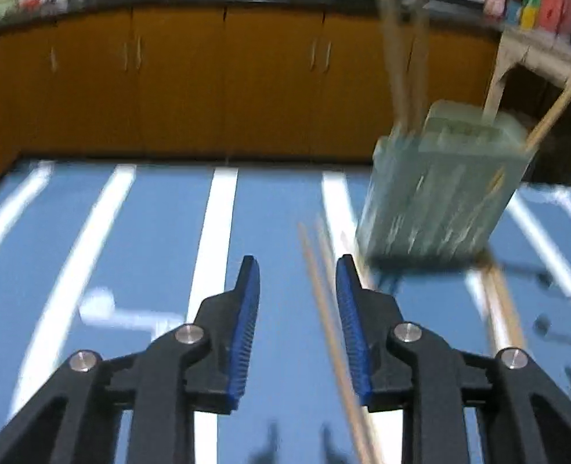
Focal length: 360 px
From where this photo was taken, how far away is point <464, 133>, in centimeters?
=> 29.1 centimeters
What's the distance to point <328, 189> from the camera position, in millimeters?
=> 426 millimeters
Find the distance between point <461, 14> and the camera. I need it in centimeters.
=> 125.7 centimeters
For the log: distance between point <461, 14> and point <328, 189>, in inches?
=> 57.2 inches
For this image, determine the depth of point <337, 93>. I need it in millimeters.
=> 1378 millimeters
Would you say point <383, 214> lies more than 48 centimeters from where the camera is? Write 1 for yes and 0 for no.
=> 0
